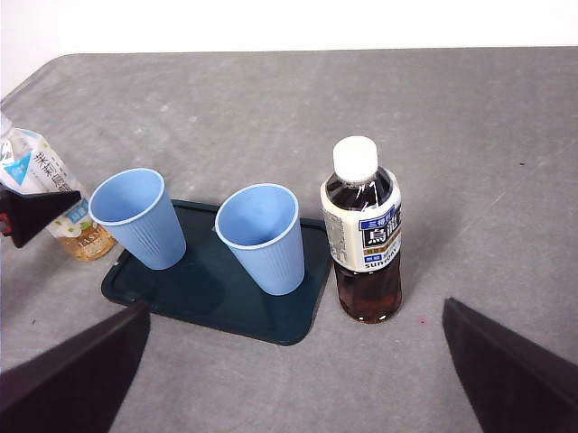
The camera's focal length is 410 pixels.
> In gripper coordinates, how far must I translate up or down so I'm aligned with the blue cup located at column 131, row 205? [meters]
down by 0.092
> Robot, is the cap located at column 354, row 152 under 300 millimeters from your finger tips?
yes
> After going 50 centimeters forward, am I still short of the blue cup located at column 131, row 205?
no
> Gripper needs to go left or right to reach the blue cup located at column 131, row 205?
left
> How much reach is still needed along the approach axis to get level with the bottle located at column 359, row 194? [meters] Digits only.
0.174
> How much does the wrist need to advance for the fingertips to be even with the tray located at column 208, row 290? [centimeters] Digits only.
30.4
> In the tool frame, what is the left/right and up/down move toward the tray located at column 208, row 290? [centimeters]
left by 10.2 / down by 18.0
